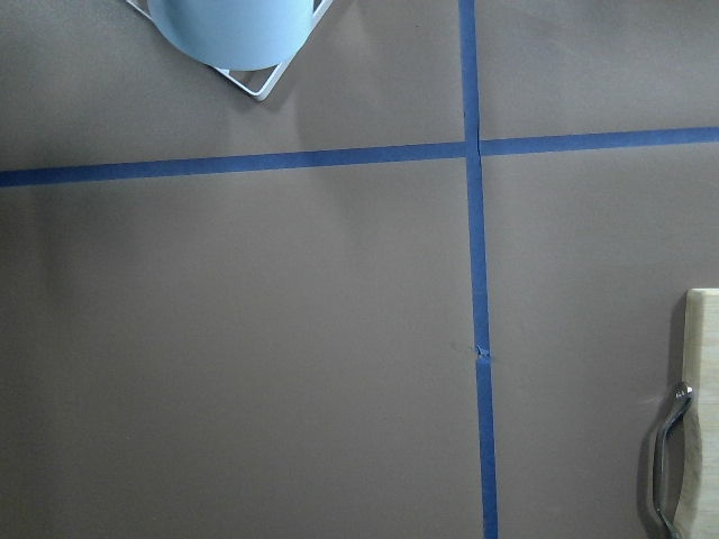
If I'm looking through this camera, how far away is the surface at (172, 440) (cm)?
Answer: 34.5 cm
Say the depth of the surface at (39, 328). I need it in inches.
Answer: 13.2 in
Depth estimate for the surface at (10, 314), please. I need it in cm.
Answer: 33.5 cm
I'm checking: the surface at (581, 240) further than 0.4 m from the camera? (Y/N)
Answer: N
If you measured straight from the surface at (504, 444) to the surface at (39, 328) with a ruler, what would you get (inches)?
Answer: 12.4 in
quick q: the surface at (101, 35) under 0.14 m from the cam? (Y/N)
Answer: N
